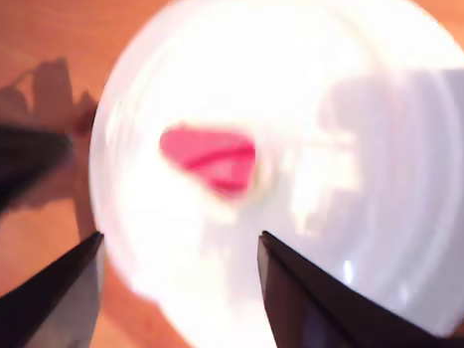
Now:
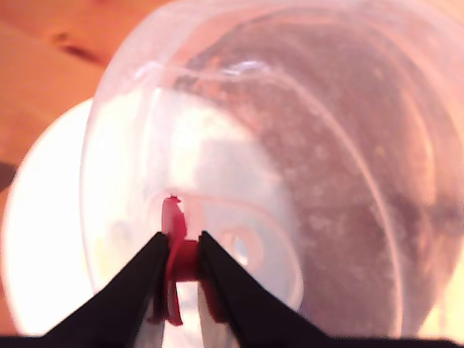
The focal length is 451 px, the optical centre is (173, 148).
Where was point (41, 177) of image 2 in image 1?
[155, 107]
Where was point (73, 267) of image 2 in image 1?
[193, 202]
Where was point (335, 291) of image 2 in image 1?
out of view
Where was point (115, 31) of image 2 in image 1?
out of view
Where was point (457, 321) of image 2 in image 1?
out of view
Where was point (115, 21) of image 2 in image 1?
out of view
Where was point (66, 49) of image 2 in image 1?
out of view
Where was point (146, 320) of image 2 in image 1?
on the gripper
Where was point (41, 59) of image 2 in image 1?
out of view
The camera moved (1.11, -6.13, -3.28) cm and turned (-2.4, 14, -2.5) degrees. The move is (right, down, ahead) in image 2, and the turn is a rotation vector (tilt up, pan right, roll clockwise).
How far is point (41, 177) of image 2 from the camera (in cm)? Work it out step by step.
Same point in image 1: (155, 107)
Lens distortion: small
Corrected for the turn = (155, 107) rotated by (2.4, -14, 2.5) degrees = (43, 82)
Disparity in y = 82 - 177 = -95 px
Pixels from centre = 82 - 148 = -66 px
Depth = (focal length * move down - pixels from centre * move ahead) / disparity = (451 * (-6.13) - (-66) * (-3.28)) / (-95) = (-2764.63 - 216.48) / (-95) = -2981.11 / (-95) = 31.4 cm
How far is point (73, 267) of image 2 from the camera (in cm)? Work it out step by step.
Same point in image 1: (193, 202)
Lens distortion: small
Corrected for the turn = (193, 202) rotated by (2.4, -14, 2.5) degrees = (80, 182)
Disparity in y = 182 - 267 = -85 px
Pixels from centre = 182 - 148 = 34 px
Depth = (focal length * move down - pixels from centre * move ahead) / disparity = (451 * (-6.13) - 34 * (-3.28)) / (-85) = (-2764.63 - (-111.52)) / (-85) = -2653.11 / (-85) = 31.2 cm
